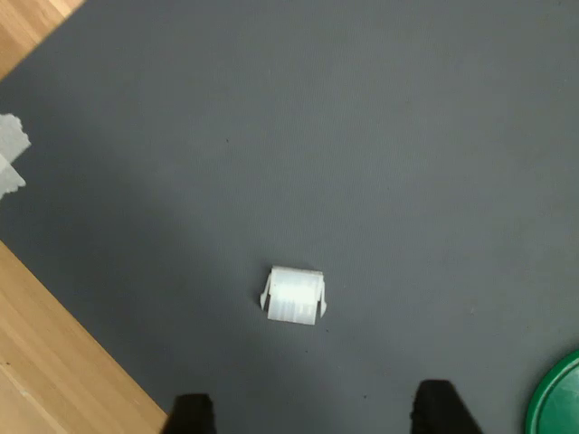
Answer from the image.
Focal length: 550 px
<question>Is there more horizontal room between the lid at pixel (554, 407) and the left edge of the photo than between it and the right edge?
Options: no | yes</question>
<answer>yes</answer>
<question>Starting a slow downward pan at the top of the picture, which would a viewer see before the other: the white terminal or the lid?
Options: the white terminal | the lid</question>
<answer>the white terminal</answer>
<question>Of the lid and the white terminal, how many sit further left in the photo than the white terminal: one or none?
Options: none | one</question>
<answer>none</answer>
